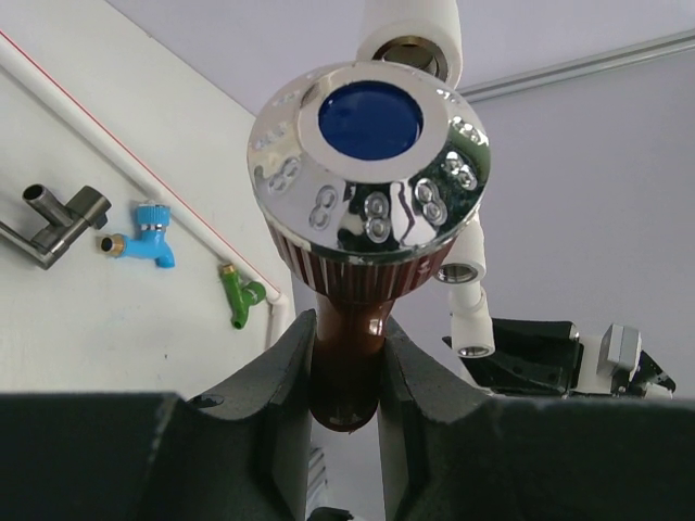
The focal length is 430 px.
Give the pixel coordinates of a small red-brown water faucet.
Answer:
(345, 364)

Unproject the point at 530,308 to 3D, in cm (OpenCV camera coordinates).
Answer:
(37.6, 8.7, 88.6)

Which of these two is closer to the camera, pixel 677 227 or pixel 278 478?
pixel 278 478

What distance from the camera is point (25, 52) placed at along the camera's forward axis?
1.375 ft

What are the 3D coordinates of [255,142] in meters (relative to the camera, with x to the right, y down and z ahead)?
(-0.018, -0.024, 0.082)

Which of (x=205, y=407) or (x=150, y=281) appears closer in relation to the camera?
(x=205, y=407)

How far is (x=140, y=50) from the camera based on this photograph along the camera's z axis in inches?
23.10

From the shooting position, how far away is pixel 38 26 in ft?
1.43

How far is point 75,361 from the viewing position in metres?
0.42

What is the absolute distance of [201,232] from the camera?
2.063ft

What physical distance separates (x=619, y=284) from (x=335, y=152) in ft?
3.09

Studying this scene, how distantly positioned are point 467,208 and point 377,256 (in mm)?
20

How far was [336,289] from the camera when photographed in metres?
0.08

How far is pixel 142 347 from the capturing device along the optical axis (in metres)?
0.51

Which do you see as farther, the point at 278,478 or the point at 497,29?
the point at 497,29

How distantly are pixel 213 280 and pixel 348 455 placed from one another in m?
0.55

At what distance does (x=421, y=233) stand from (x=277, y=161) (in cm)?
2.9

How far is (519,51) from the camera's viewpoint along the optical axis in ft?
2.74
